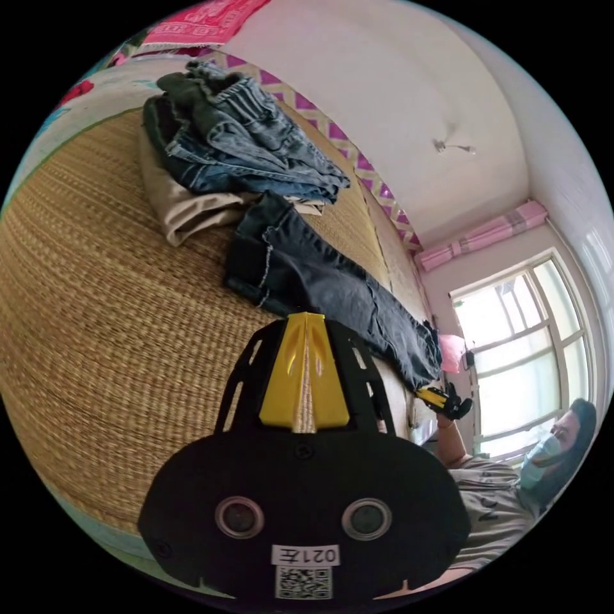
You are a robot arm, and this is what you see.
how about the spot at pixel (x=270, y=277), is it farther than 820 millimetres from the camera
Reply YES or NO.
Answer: NO
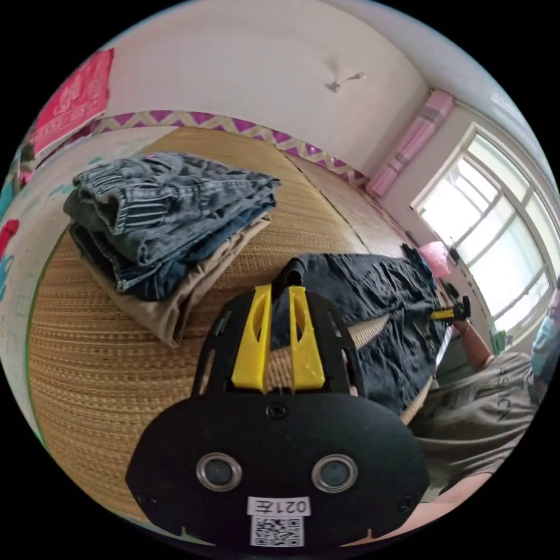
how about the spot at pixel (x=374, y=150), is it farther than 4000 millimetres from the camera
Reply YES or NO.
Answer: NO
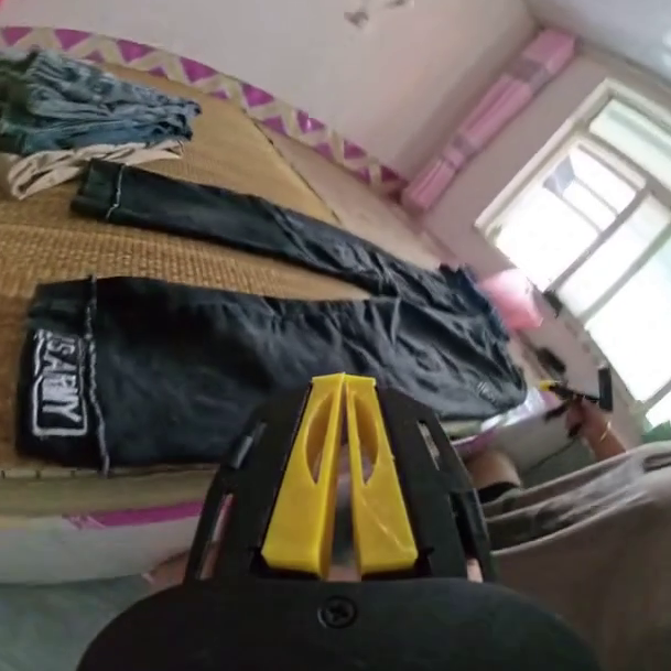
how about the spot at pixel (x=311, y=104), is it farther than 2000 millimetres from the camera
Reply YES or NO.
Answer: YES
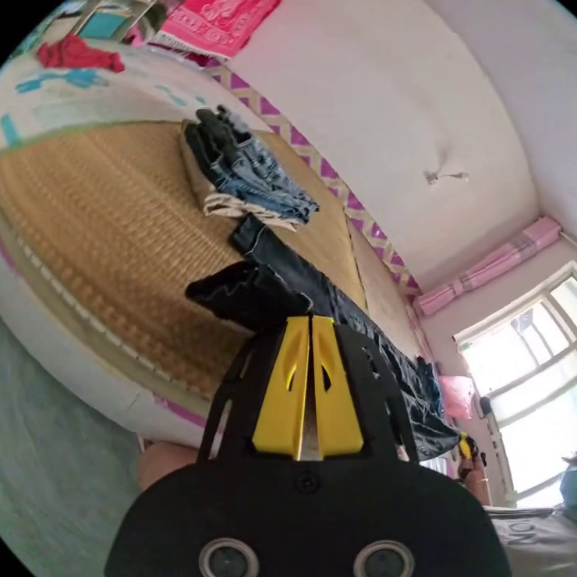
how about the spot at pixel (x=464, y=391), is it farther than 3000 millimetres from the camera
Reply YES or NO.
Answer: NO
